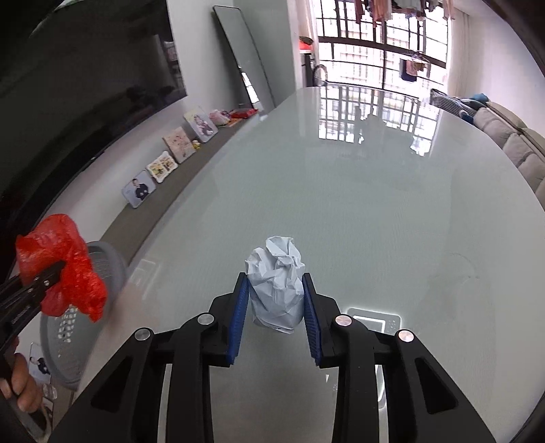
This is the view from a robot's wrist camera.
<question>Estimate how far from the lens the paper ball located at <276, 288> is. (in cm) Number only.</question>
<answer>10.2</answer>
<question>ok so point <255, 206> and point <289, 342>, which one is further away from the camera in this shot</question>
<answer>point <255, 206></answer>
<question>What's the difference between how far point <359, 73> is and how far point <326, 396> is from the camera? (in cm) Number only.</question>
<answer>243.1</answer>
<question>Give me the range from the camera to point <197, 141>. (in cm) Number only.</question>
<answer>117.0</answer>
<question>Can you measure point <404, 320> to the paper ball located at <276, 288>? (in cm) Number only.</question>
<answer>12.4</answer>
